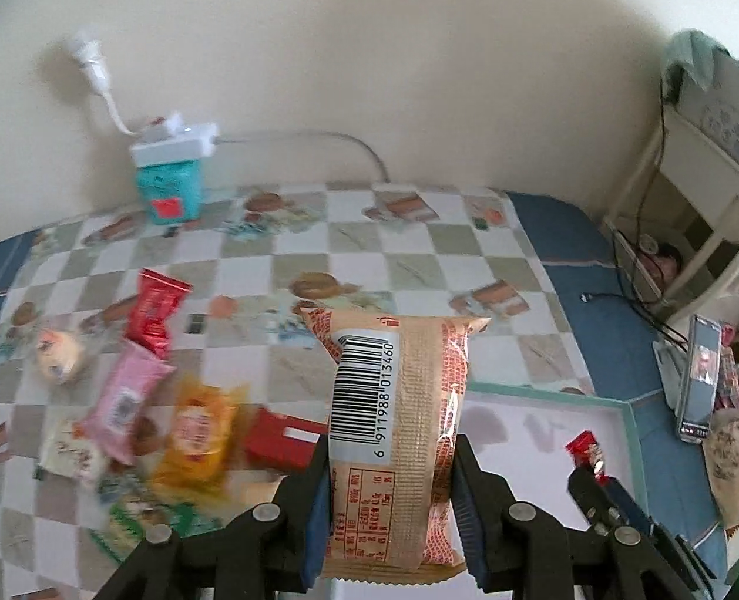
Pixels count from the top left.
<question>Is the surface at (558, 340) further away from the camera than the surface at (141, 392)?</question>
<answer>Yep.</answer>
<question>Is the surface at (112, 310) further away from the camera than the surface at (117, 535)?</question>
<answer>Yep.</answer>
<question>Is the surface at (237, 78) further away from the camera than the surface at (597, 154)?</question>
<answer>Nope.</answer>
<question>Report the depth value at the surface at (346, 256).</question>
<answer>42.6 centimetres.</answer>
